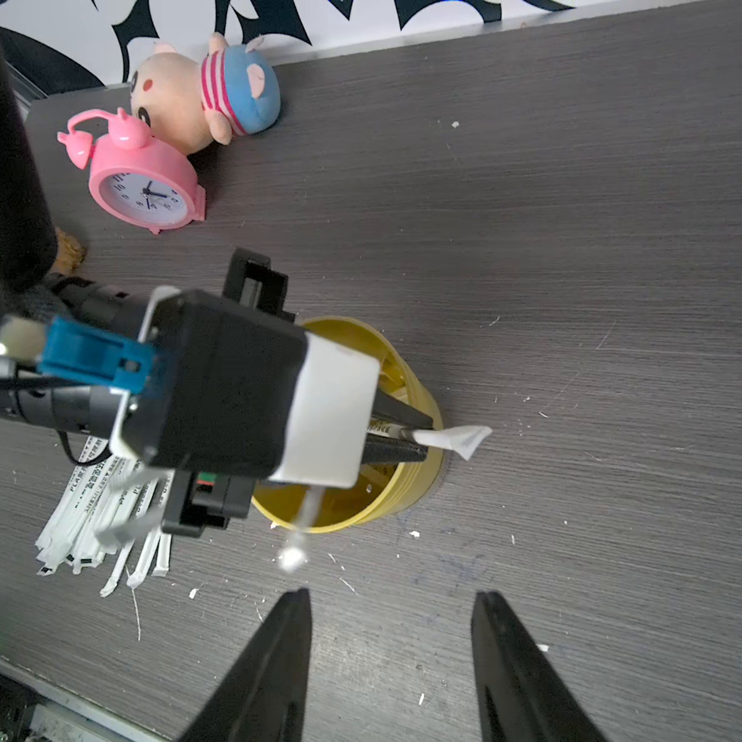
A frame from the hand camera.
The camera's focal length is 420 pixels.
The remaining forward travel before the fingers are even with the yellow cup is 115 mm.
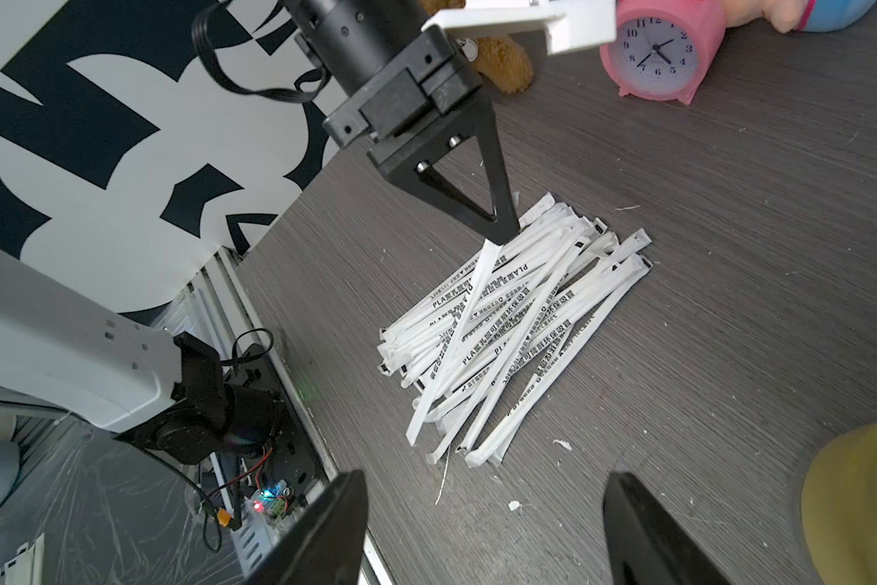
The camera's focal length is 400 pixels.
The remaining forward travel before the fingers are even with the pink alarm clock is 326 mm.
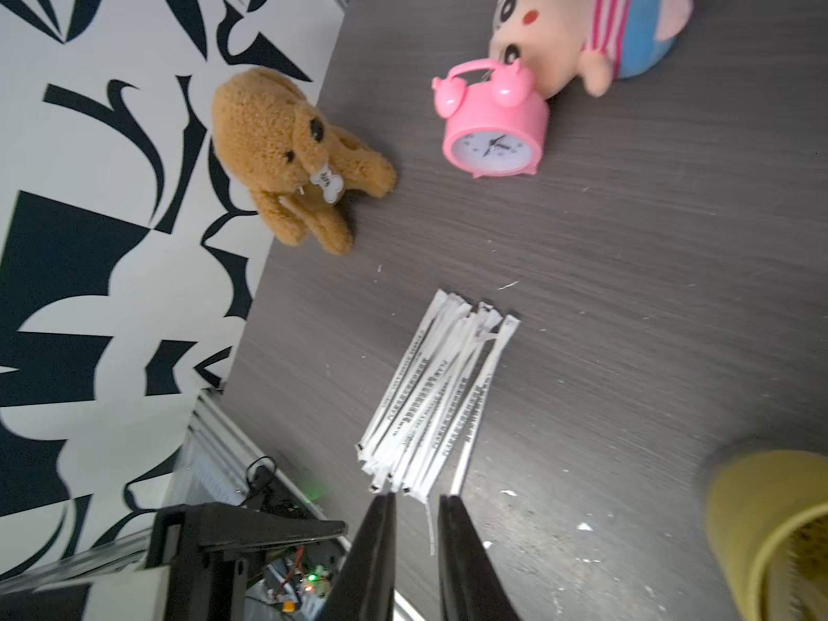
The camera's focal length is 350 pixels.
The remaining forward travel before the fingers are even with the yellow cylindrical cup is 83 mm.
